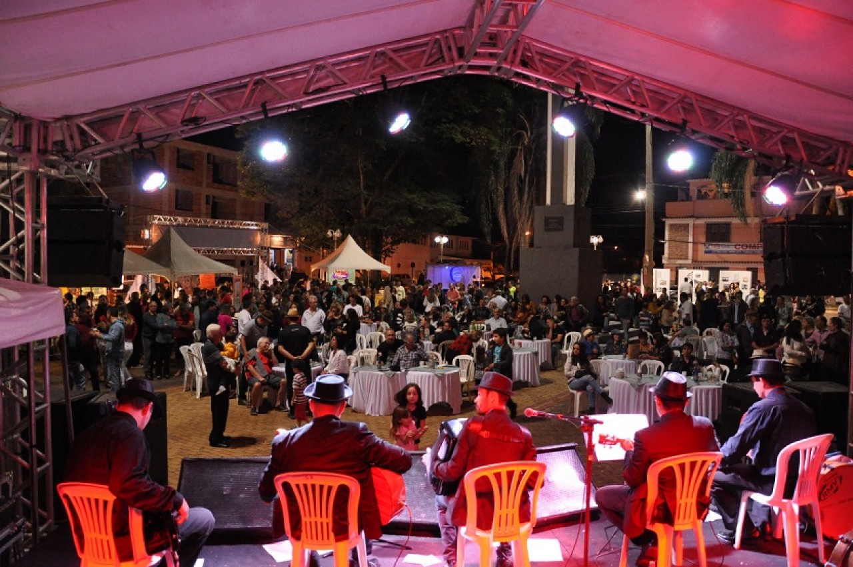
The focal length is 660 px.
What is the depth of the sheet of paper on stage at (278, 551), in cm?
503.5
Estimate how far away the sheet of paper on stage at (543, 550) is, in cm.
509.0
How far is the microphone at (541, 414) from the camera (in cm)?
418.0
